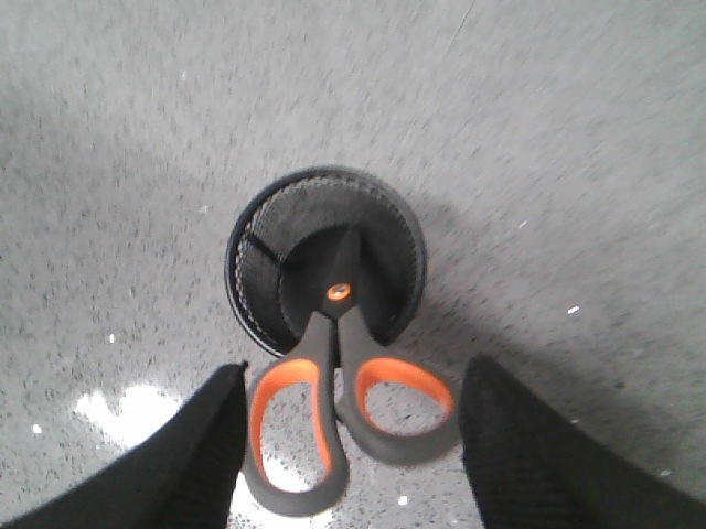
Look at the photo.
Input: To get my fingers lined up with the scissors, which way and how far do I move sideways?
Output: Left: 0.007 meters
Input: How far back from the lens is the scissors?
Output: 0.216 meters
